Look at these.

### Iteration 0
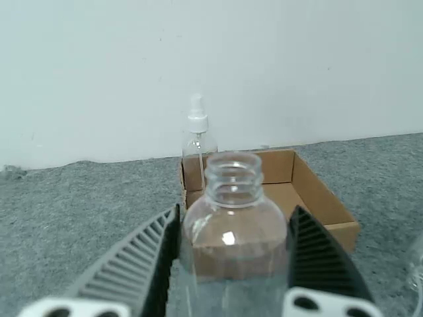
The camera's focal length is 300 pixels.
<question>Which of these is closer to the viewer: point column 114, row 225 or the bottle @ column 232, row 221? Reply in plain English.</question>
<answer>Comparing how far point column 114, row 225 and the bottle @ column 232, row 221 are from the camera, the nearer is the bottle @ column 232, row 221.</answer>
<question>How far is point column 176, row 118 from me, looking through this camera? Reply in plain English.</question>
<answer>Point column 176, row 118 appears at a camera distance of 54 cm.</answer>
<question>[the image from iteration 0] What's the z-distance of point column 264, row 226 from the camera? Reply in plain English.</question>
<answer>The camera sees point column 264, row 226 at a depth of 11 cm.</answer>

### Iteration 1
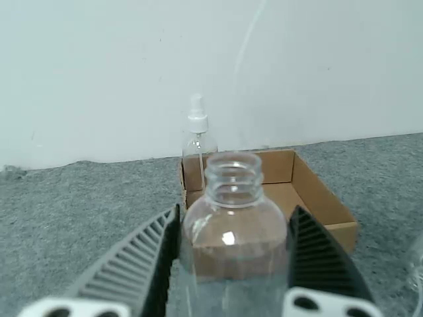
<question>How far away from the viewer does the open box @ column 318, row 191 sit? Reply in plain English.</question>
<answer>The distance between the lens and the open box @ column 318, row 191 is 42 cm.</answer>
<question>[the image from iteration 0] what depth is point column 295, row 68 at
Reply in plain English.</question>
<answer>Relative to the camera, point column 295, row 68 sits at a depth of 53 cm.</answer>
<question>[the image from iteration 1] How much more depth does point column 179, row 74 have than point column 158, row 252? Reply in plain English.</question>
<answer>The range offset of point column 179, row 74 beyond point column 158, row 252 is 43 cm.</answer>
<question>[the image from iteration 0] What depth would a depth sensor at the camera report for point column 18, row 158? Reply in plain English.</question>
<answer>Point column 18, row 158 sits 53 cm from the camera.</answer>
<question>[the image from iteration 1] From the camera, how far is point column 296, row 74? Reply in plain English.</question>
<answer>Point column 296, row 74 sits 55 cm from the camera.</answer>
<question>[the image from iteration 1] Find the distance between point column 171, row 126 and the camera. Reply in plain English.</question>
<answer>Along the camera's viewing axis, point column 171, row 126 is 58 cm out.</answer>
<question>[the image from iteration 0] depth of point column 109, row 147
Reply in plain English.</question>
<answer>The z-distance from the camera to point column 109, row 147 is 54 cm.</answer>
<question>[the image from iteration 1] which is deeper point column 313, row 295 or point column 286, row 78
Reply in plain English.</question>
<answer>Of the two, point column 313, row 295 and point column 286, row 78, the farther is point column 286, row 78.</answer>
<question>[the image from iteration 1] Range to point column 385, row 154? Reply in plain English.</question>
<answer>Point column 385, row 154 appears at a camera distance of 54 cm.</answer>
